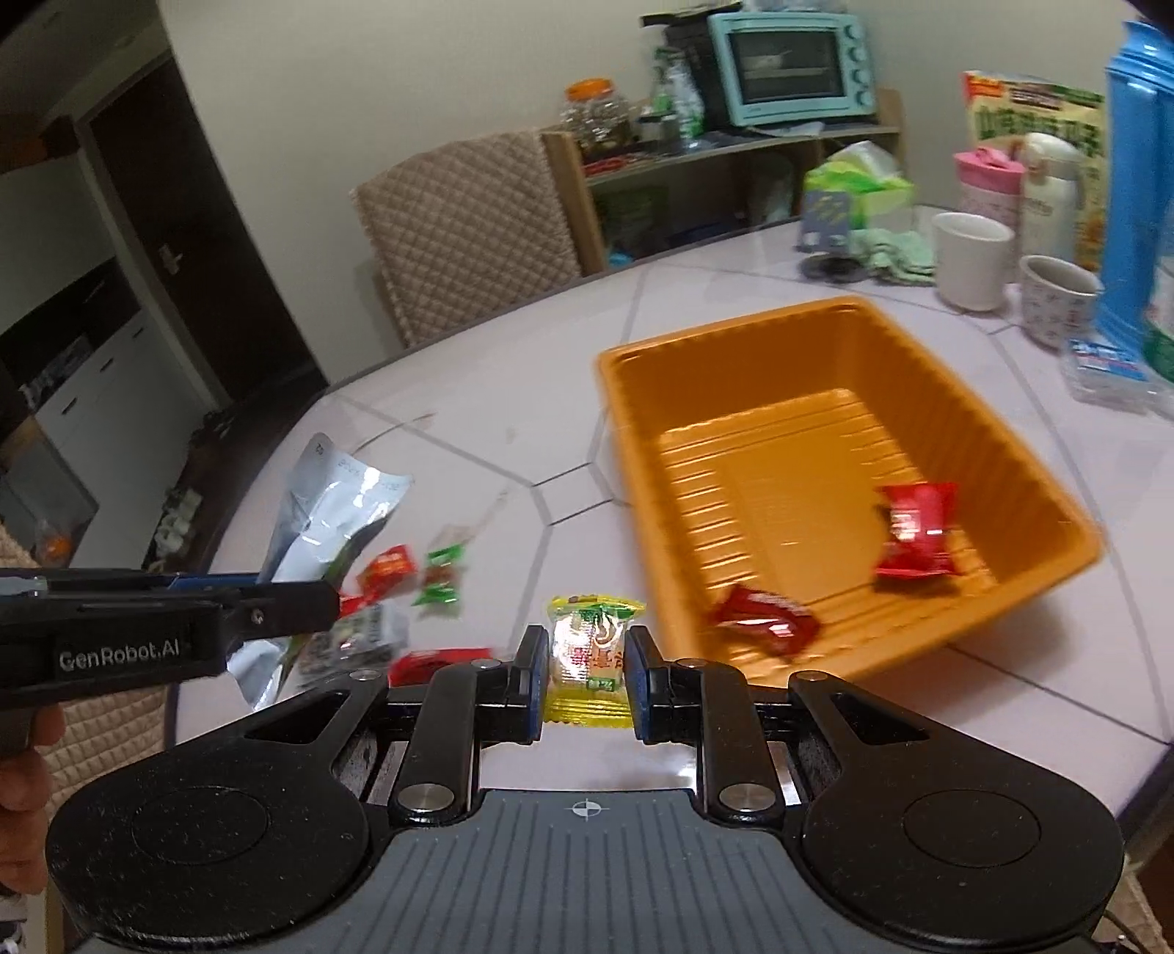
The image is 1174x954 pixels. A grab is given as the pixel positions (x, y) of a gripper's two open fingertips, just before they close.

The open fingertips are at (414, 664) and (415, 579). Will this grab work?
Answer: No

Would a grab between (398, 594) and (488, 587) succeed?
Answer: No

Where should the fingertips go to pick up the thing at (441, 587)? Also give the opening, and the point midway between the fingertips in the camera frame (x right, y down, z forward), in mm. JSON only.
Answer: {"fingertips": [[434, 638], [450, 539]], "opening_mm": 81, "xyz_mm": [-94, 52, 350]}

